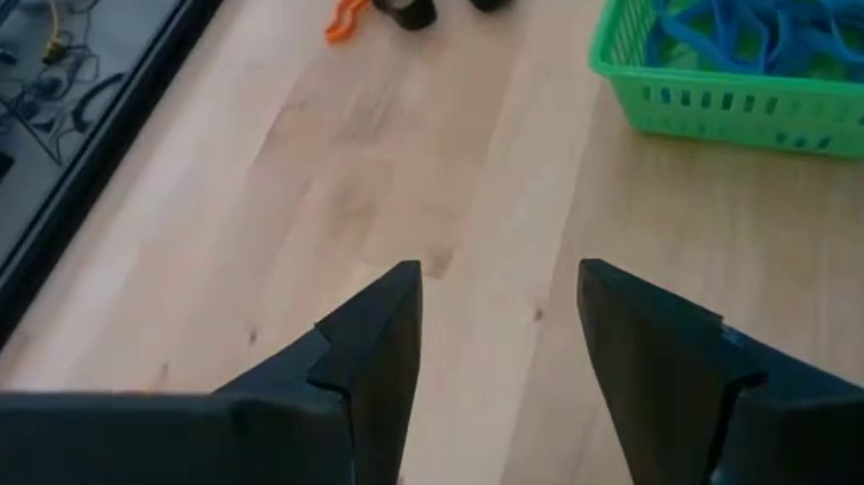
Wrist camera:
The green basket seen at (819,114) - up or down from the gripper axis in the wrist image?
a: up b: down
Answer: a
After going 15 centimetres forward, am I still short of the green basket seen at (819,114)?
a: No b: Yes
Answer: a
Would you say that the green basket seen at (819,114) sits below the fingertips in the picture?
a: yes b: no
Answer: b
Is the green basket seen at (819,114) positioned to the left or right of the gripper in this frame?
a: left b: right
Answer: b
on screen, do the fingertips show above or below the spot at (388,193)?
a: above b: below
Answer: b
